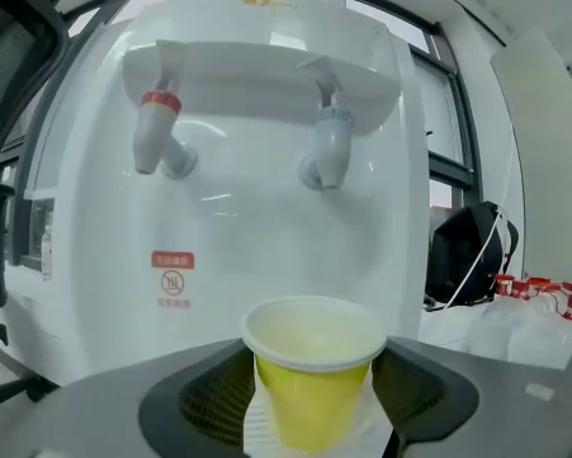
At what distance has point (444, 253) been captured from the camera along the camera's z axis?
59.3 cm

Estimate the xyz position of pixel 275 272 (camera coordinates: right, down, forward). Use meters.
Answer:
(-0.015, 0.062, 0.270)

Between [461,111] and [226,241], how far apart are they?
1.501m

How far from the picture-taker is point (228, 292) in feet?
0.862

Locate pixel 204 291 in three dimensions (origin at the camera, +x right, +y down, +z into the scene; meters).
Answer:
(-0.119, 0.088, 0.261)

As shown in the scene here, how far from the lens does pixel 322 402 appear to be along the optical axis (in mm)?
64

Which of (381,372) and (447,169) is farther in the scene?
(447,169)

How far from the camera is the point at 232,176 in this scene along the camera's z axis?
27.7cm

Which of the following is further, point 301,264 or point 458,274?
point 458,274

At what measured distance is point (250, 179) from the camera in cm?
27.8

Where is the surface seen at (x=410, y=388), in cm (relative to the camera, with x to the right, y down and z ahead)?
(4.3, 5.7, 4.6)

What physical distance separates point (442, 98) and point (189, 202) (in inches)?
59.25

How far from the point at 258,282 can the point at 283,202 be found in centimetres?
12.1

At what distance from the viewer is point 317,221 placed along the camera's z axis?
27.8 centimetres

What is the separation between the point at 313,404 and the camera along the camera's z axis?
0.064 meters

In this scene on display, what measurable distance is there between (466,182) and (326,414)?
125.6 cm

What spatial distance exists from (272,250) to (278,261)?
0.019 m

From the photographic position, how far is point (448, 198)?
83.6 cm

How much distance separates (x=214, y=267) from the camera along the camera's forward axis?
10.42 inches

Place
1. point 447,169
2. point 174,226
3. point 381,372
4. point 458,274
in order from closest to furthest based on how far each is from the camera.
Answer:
point 381,372
point 174,226
point 458,274
point 447,169

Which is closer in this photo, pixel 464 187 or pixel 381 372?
pixel 381 372

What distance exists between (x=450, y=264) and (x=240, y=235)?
0.765 meters

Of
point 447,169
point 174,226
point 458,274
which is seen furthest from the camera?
point 447,169
